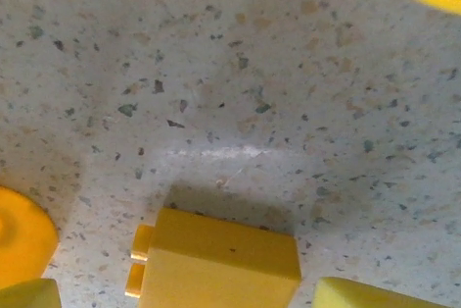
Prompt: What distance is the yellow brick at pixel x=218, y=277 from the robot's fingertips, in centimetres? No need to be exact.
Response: ~1 cm.

